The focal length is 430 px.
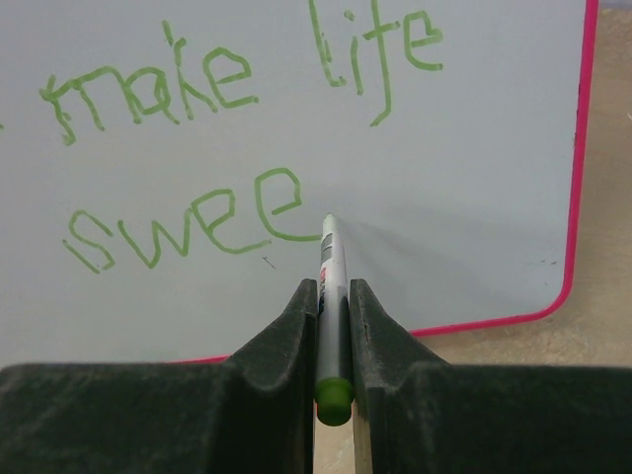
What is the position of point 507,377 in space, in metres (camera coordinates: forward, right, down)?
(0.033, 0.015, 0.011)

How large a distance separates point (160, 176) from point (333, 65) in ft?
0.356

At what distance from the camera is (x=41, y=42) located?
0.212 m

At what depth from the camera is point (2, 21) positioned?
0.209m

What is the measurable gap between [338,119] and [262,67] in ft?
0.146

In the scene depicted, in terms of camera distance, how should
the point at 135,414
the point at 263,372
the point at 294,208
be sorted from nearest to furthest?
the point at 135,414, the point at 263,372, the point at 294,208

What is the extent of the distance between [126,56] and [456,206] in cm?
18.5

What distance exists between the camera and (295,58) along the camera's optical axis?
20.8cm

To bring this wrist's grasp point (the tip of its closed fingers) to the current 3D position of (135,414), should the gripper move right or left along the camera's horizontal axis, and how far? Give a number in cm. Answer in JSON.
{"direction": "left", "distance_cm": 2.1}

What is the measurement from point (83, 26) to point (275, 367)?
8.16 inches

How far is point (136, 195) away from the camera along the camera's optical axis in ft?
0.791

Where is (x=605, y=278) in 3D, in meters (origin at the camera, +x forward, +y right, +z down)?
(0.295, 0.209, 0.030)

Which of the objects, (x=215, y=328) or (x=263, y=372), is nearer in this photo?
(x=263, y=372)

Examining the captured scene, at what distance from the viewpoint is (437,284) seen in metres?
0.256

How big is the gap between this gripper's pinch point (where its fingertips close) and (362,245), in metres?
0.101

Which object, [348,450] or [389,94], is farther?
[348,450]

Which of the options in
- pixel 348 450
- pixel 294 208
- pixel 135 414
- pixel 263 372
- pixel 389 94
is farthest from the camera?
pixel 348 450

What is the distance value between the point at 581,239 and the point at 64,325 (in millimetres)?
366

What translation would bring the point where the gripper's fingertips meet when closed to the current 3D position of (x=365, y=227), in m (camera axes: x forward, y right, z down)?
(0.094, 0.022, -0.023)

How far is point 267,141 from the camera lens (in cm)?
22.6

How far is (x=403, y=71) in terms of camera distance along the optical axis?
0.681 ft

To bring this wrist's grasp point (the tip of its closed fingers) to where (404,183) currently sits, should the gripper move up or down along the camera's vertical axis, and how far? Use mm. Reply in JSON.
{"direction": "up", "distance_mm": 47}

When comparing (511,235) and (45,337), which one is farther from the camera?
(45,337)

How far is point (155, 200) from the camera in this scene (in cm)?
24.2

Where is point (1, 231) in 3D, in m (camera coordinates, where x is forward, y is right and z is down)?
(0.254, -0.180, -0.003)

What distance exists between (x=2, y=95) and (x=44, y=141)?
2.7 centimetres

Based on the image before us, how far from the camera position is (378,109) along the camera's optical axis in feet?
0.708
